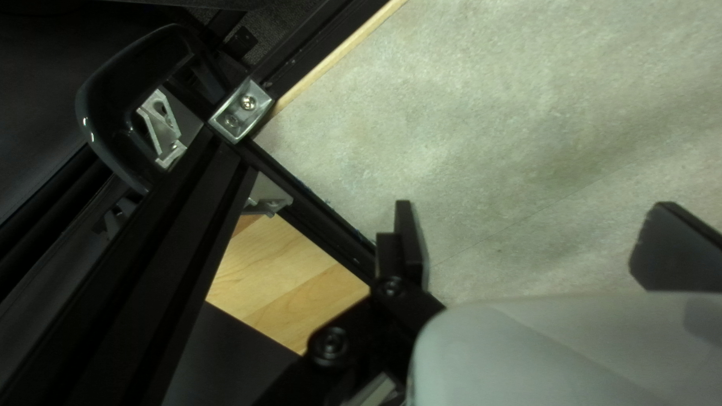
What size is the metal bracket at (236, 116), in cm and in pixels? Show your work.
Actual span ≈ 3.4 cm
Opposite edges: (221, 133), (262, 89)
Span in pixels = √((262 - 221)² + (133 - 89)²) = 60 px
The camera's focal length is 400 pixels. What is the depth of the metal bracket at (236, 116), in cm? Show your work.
Depth = focal length · actual span / span in pixels = 400 · 3.4 / 60 = 22.7 cm
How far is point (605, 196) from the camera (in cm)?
27.5
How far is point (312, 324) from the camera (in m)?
0.371
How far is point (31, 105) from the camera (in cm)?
57.5
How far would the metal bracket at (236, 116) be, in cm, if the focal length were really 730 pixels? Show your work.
Depth = focal length · actual span / span in pixels = 730 · 3.4 / 60 = 41.4 cm
